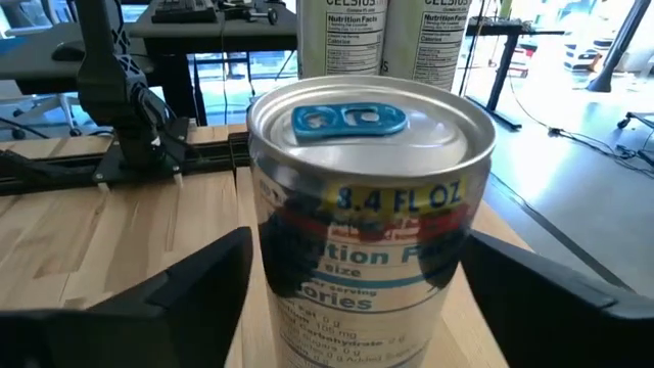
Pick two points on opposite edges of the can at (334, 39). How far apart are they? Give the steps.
Physical size ~ 5.2 cm
Edge pixels: (298, 39), (382, 39)
Size in pixels = 382 - 298 = 84 px
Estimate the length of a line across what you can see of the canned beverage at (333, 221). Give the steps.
Physical size ~ 4.4 cm
Edge pixels: (258, 222), (471, 220)
Size in pixels = sqrt((471 - 258)**2 + (222 - 220)**2) = 213 px
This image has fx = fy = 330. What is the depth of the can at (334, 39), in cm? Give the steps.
Distance = focal length * physical size / size in pixels = 330 * 5.2 / 84 = 20.4 cm
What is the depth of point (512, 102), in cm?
328.0
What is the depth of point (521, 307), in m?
0.077
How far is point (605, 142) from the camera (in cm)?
261.5
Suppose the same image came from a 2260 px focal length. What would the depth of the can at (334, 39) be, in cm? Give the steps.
Distance = focal length * physical size / size in pixels = 2260 * 5.2 / 84 = 139.9 cm
